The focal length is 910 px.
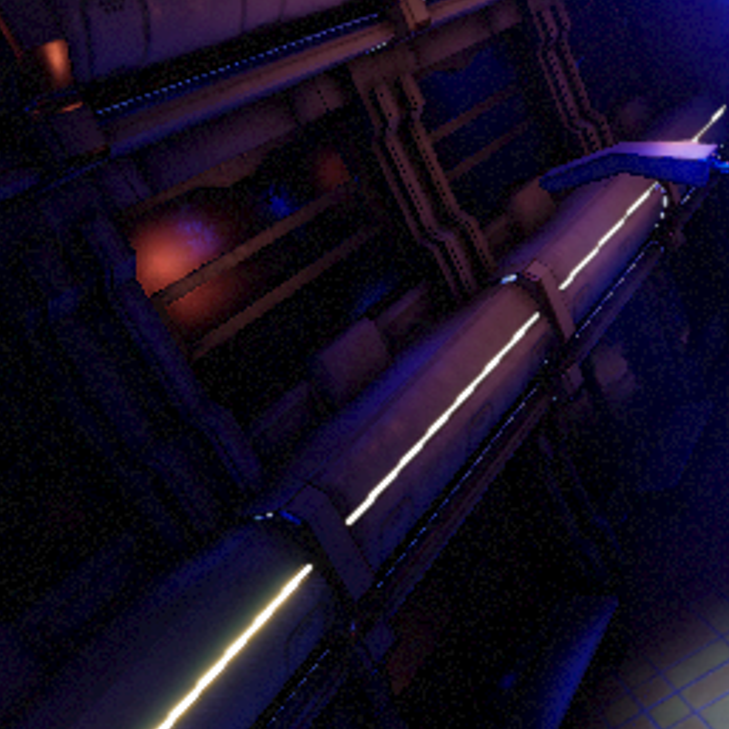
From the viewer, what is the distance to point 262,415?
8852 mm

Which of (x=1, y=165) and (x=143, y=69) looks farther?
(x=143, y=69)

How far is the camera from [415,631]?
10.1 metres

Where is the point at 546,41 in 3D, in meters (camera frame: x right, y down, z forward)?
(2.90, -4.95, 14.35)

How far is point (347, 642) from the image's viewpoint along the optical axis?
7.74 metres

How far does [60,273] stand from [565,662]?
6.90 metres

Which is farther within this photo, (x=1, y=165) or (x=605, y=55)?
(x=605, y=55)

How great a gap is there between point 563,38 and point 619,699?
10.3 metres

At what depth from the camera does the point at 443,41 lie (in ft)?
41.8

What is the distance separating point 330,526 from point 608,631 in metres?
4.98

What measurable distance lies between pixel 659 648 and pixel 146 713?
701 centimetres

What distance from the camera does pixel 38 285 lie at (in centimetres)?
707

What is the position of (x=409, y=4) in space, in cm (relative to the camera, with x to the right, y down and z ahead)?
(57, -388, 1034)

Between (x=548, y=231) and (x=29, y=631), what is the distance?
864 centimetres

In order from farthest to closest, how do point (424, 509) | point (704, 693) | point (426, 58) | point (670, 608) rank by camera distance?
point (426, 58), point (670, 608), point (704, 693), point (424, 509)

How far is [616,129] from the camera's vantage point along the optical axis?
53.9 feet

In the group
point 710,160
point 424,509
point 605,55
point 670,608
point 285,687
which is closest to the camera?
point 710,160

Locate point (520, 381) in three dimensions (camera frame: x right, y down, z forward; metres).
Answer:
(1.86, 0.23, 10.45)

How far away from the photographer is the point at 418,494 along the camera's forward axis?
340 inches

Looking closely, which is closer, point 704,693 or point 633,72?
point 704,693

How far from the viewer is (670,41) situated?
720 inches

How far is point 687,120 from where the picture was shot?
16614 millimetres

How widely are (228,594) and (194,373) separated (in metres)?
2.44
